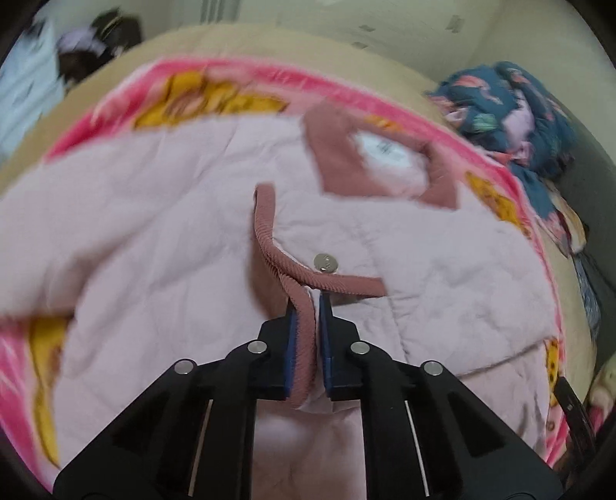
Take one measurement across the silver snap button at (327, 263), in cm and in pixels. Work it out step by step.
Real span ≈ 1.4 cm
Opposite edges: (313, 263), (337, 263)
Apparent span = 337 - 313 = 24 px
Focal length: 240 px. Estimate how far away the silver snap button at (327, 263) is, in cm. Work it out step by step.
Distance from the camera = focal length · real span / apparent span = 240 · 1.4 / 24 = 14.0 cm
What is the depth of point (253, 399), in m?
0.061
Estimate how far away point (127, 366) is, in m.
0.097
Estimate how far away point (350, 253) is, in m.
0.145
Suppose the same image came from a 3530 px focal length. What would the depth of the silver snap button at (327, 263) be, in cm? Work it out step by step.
Distance from the camera = focal length · real span / apparent span = 3530 · 1.4 / 24 = 205.9 cm
